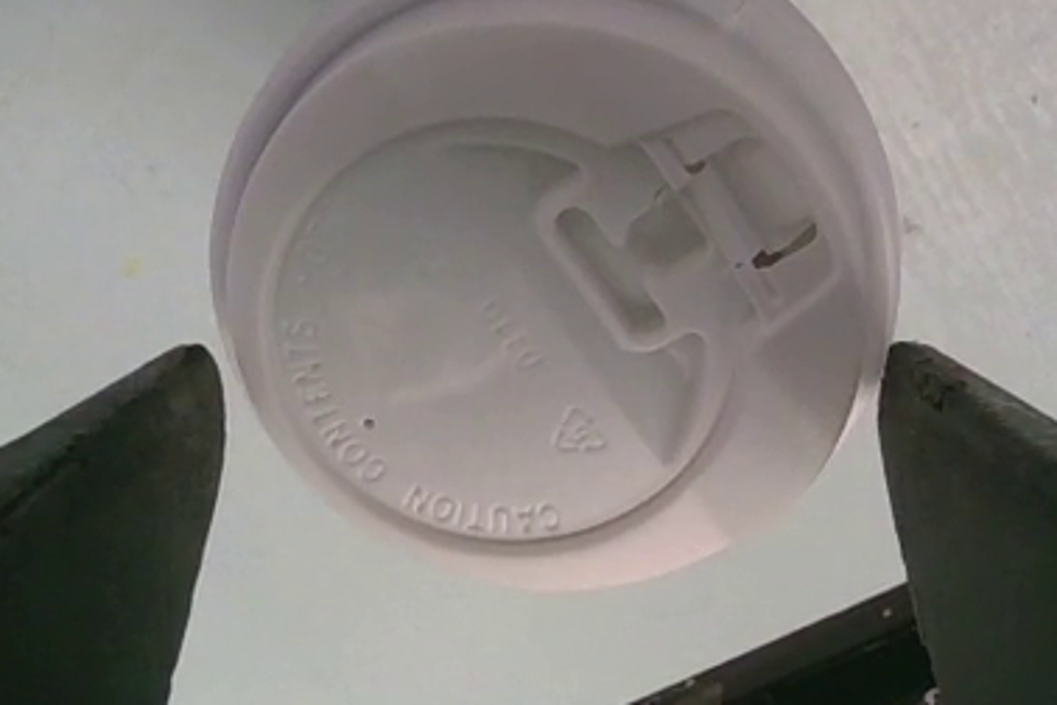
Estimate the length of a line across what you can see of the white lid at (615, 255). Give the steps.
Actual size ≈ 8.6 cm
Endpoints: (213, 255), (896, 255)
Size in the image = 896 − 213 = 683 px
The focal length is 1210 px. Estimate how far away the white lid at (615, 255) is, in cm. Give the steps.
Depth = focal length × actual size ÷ size in the image = 1210 × 8.6 ÷ 683 = 15.2 cm
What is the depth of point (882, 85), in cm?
24.5
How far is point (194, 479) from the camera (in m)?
0.137
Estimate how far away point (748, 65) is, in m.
0.138
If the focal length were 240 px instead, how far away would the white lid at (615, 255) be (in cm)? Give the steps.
Depth = focal length × actual size ÷ size in the image = 240 × 8.6 ÷ 683 = 3.0 cm
